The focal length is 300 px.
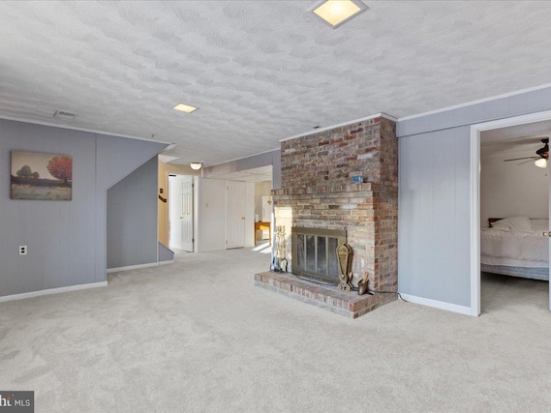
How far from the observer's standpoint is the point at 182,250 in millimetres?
7993

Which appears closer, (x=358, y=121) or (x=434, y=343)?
(x=434, y=343)

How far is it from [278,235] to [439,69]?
3073mm

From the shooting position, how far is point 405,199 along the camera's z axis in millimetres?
3851

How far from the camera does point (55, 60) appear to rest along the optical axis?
2368 millimetres

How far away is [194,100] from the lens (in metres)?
3.23

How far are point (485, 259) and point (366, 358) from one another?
3518 mm

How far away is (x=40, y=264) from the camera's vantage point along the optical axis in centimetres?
406

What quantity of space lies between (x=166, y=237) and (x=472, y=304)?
6.43 m

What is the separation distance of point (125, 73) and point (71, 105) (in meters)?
1.29

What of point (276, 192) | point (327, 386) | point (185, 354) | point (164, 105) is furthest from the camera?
point (276, 192)

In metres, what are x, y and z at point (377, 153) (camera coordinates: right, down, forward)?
(1.23, -0.64, 3.67)

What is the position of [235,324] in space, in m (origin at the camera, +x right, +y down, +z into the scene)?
(-0.39, 1.16, 2.99)

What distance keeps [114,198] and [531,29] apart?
5.86 m

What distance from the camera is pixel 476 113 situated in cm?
320

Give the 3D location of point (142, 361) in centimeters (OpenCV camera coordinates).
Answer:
(-99, 116, 228)

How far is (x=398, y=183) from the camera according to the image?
3908mm

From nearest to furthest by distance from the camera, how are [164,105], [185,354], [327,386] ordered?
[327,386]
[185,354]
[164,105]

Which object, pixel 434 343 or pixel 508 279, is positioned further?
pixel 508 279

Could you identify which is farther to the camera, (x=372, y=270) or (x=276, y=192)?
(x=276, y=192)

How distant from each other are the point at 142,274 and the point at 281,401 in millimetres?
4131

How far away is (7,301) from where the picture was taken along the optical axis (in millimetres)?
3794

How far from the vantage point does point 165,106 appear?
343cm
